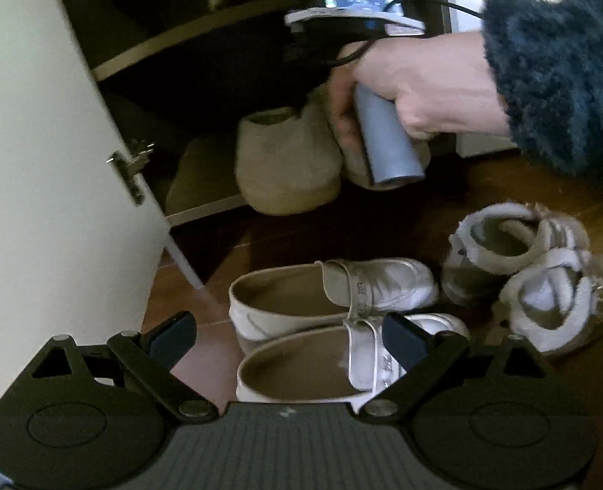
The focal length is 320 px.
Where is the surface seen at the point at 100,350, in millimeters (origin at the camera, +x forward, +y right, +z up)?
(82, -64, -34)

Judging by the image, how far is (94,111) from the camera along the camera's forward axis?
0.25 metres

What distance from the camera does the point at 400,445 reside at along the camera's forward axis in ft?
0.16

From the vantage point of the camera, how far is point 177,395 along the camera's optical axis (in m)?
0.06

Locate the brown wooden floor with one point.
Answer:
[187, 287]

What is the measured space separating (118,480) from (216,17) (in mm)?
314

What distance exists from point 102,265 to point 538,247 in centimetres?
40.2

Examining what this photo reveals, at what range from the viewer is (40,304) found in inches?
6.23

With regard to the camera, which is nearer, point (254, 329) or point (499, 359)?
point (499, 359)

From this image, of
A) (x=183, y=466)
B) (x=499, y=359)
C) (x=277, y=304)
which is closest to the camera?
(x=183, y=466)

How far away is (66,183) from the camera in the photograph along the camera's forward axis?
20.3 centimetres

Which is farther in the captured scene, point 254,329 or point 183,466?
point 254,329

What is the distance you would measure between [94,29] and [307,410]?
420 millimetres

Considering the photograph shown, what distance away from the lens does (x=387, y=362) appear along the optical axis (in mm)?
235

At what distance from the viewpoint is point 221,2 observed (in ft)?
0.71

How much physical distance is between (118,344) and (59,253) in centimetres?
16.6

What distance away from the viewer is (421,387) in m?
0.07

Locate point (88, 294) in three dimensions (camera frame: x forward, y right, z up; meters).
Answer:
(0.213, -0.175, -0.041)
